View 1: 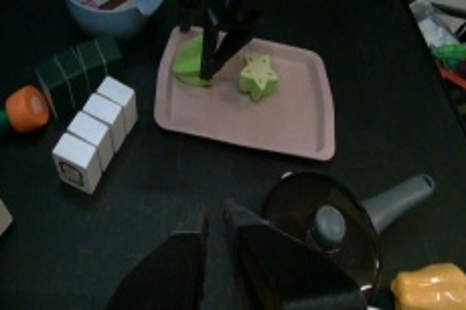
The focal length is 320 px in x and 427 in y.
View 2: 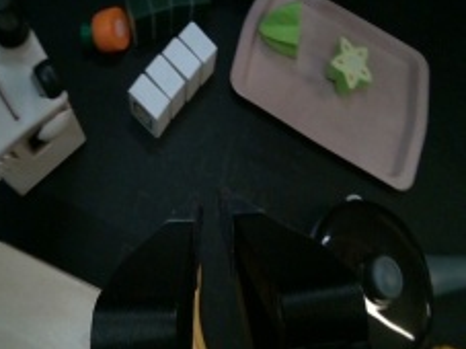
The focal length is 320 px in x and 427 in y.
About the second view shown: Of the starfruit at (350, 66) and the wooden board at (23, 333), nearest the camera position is the wooden board.
